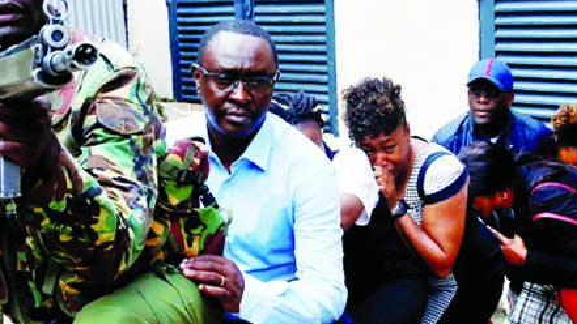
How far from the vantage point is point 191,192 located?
8.79ft

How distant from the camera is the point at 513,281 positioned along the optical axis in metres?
4.07

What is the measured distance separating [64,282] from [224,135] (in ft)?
2.63

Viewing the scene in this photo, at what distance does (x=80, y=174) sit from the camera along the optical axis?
214 centimetres

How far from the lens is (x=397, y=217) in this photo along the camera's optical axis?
11.9 ft

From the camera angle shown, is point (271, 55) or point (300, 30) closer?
point (271, 55)

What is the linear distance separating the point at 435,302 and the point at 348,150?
62cm

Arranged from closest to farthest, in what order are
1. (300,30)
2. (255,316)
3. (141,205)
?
(141,205)
(255,316)
(300,30)

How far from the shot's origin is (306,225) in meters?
3.01

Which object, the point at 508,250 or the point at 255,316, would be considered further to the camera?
the point at 508,250

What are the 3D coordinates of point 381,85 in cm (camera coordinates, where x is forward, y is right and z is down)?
(372, 33, -27)

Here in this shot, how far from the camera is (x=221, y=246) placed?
111 inches

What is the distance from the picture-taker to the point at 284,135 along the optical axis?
10.4 ft

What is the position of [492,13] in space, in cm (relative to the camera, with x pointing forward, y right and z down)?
(577, 113, -82)

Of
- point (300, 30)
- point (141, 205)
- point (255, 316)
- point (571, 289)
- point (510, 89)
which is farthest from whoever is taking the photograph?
point (300, 30)

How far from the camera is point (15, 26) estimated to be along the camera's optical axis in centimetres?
248

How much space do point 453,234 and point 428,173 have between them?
0.23m

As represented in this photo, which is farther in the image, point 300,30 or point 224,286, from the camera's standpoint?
point 300,30

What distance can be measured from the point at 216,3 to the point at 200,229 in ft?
16.8

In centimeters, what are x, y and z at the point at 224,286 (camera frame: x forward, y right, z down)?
(275, -17, 33)

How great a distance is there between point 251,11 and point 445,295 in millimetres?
4070

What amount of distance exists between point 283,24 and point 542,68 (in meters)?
2.11

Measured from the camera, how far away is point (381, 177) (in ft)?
11.9
